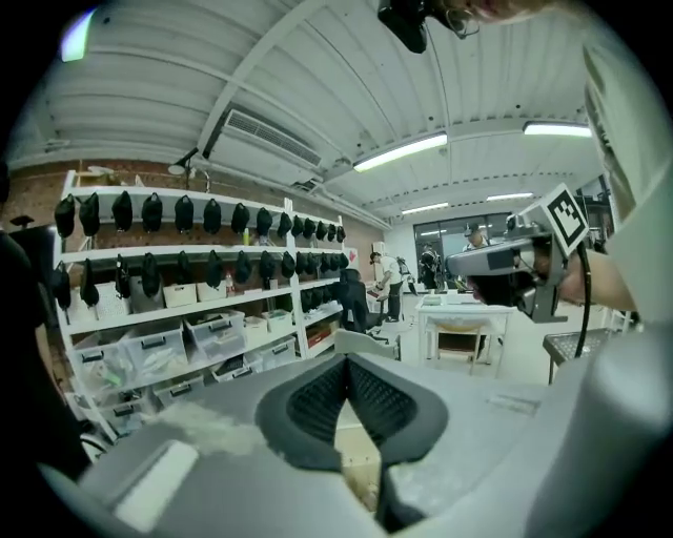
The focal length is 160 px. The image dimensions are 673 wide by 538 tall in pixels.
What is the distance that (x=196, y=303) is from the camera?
0.903 metres

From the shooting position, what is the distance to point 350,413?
1034 mm

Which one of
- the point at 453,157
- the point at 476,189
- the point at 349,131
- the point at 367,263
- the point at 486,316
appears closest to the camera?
the point at 486,316

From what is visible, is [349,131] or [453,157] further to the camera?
[453,157]

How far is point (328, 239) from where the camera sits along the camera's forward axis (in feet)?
6.882

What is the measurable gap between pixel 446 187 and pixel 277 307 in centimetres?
397.5

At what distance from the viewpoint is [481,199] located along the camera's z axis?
10.724 feet

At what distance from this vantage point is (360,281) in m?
1.827

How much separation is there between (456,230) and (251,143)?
5328mm

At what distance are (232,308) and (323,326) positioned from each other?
1.266 metres

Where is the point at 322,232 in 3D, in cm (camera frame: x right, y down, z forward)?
(-23.3, -50.0, 192.8)

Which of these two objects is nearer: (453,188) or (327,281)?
(327,281)

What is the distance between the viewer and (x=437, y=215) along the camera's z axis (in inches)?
170.82

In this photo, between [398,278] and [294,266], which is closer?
[294,266]

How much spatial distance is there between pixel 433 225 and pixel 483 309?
14.279 feet

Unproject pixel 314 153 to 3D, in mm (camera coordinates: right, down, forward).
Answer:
(-322, -1473, 1674)

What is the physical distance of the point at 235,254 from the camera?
48.23 inches

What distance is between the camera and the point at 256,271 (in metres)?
1.874

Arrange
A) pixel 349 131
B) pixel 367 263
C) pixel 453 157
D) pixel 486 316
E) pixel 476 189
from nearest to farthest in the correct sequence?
1. pixel 486 316
2. pixel 349 131
3. pixel 453 157
4. pixel 476 189
5. pixel 367 263

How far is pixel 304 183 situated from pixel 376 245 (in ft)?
8.951

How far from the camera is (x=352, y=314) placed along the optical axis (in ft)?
6.226

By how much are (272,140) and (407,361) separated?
9.431 feet

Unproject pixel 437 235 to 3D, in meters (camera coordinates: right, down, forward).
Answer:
(2.999, -1.146, 4.394)
